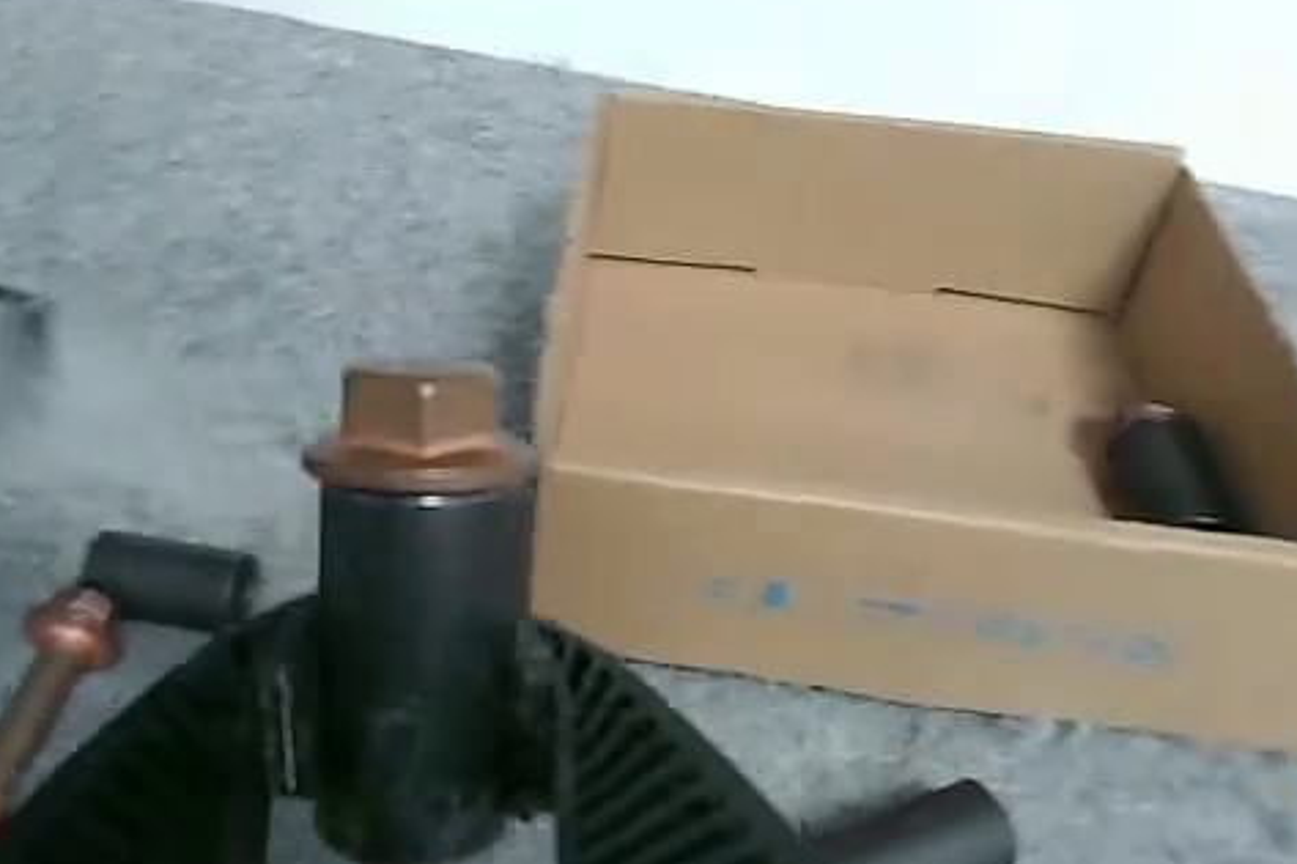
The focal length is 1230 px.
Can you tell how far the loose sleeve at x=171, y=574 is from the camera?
25.5 cm
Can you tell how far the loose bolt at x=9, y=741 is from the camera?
23.1 cm
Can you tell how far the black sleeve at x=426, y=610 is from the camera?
10.3 cm
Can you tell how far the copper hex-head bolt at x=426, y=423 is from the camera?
10.1 cm
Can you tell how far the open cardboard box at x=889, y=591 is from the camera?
22.5 cm
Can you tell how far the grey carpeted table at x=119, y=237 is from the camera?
38.5 cm
